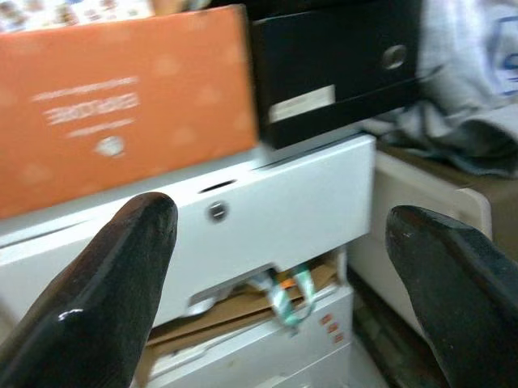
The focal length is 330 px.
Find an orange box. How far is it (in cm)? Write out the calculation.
Pixel: (110, 105)
Endpoints: (110, 23), (130, 181)
Size in pixels = sqrt((130 - 110)**2 + (181 - 23)**2) = 159 px
Actual size ~ 13.3 cm
Depth = focal length * actual size / size in pixels = 330 * 13.3 / 159 = 27.6 cm
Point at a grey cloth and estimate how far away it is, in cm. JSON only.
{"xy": [463, 123], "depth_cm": 31.7}
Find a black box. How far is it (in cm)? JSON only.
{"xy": [335, 66], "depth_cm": 32.5}
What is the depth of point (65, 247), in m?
0.296
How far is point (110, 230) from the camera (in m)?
0.072
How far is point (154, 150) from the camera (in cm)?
30.6
